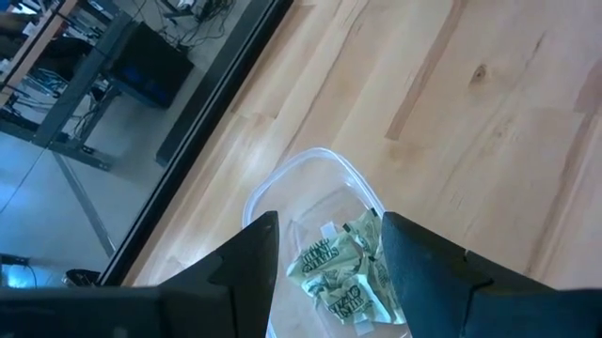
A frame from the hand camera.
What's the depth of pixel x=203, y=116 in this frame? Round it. It's roughly 38 centimeters from the lens.
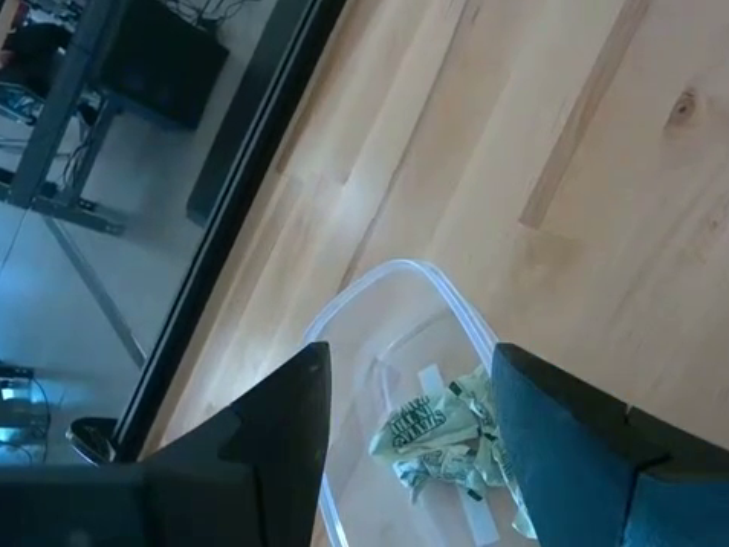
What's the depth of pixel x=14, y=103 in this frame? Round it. It's roughly 253 centimeters from the lens.
